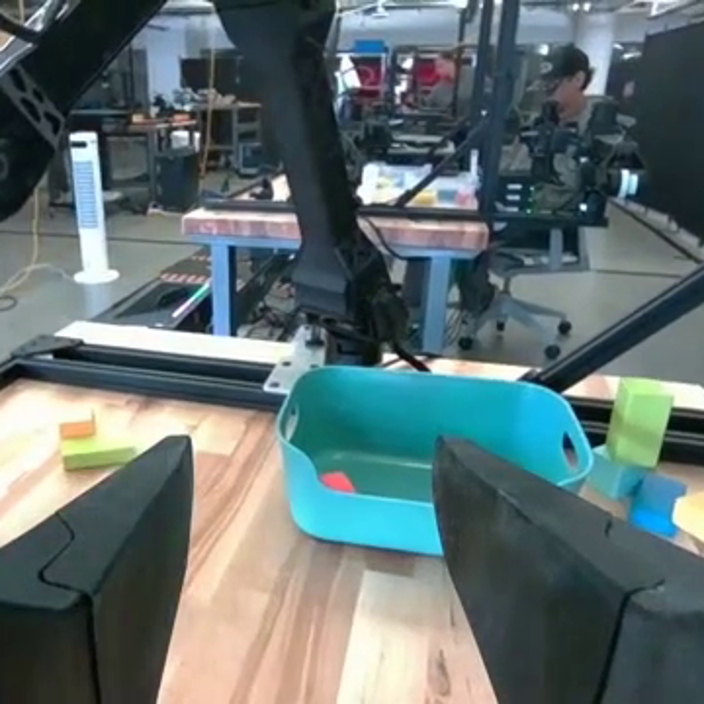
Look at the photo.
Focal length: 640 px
1. Could you tell me how long the green block at <642, 399> is in the real world?
close to 64 mm
2. Depth of the green block at <642, 399> from the viewer?
Somewhere near 467 mm.
